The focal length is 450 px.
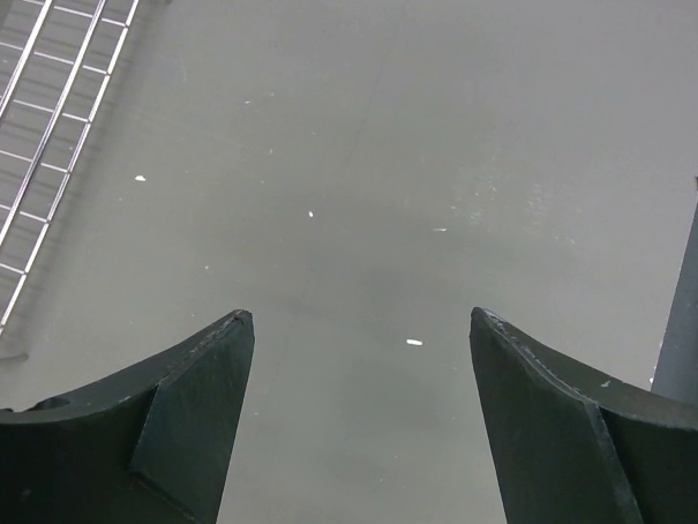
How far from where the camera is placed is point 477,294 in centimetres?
23.6

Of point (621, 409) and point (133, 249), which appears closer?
point (621, 409)

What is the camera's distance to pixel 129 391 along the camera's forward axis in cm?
8.2

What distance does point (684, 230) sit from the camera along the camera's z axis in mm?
229

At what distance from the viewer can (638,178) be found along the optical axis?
235mm

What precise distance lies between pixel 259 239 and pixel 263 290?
1.13 inches

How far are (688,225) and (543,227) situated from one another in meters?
0.073

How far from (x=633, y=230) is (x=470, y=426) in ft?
0.437

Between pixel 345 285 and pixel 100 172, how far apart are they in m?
0.164

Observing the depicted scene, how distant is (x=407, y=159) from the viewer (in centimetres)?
25.1

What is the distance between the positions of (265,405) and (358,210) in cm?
11.6

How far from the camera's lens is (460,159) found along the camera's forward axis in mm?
248

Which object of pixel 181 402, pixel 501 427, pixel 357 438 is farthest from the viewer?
pixel 357 438

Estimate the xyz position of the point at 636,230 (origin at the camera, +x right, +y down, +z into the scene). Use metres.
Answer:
(0.151, -0.017, 0.231)

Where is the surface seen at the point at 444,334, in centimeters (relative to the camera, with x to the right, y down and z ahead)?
(5.0, 3.8, 23.5)

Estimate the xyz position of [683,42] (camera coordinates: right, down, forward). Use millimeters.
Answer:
(184, -121, 243)

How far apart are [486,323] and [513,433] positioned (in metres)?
0.034

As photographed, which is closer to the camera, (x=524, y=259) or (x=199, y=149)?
(x=524, y=259)

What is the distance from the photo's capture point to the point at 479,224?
241mm

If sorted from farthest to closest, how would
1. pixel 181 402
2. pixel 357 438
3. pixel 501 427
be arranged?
pixel 357 438
pixel 501 427
pixel 181 402

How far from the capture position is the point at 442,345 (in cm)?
23.4

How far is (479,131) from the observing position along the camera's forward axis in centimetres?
24.9
